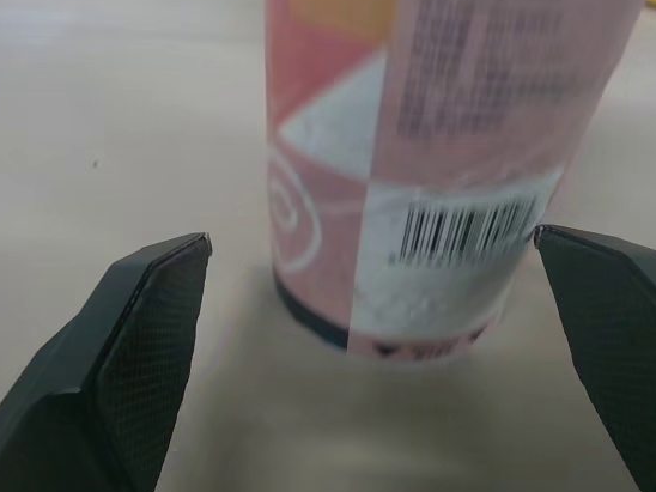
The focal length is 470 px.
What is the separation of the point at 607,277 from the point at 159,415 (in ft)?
0.244

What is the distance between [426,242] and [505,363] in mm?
42

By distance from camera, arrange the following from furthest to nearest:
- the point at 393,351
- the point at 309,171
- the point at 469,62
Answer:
the point at 393,351 > the point at 309,171 > the point at 469,62

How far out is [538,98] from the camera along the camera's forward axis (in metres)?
0.065

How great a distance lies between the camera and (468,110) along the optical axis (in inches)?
2.61

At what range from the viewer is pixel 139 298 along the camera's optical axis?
0.068 meters

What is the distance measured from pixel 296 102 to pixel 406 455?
69 mm

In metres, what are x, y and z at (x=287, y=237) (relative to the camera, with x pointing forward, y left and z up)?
(0.101, 0.009, 0.002)

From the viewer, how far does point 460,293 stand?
3.73 inches

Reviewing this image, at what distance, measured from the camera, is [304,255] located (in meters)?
0.099

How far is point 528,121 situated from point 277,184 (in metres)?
0.050

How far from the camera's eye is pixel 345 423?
9.6 centimetres

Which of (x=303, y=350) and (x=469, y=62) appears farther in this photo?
(x=303, y=350)

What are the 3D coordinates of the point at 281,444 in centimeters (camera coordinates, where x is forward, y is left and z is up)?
(9.1, 0.9, -3.8)

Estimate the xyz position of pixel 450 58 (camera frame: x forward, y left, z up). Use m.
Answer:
(0.063, -0.017, 0.026)

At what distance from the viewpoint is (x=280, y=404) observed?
9.8 cm

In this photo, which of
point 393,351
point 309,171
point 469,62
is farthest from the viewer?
point 393,351

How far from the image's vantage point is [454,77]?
0.211ft

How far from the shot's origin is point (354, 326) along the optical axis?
0.337ft

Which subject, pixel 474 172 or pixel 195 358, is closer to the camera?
pixel 474 172

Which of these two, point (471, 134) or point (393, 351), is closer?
point (471, 134)

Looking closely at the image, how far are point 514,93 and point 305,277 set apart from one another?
0.185 feet
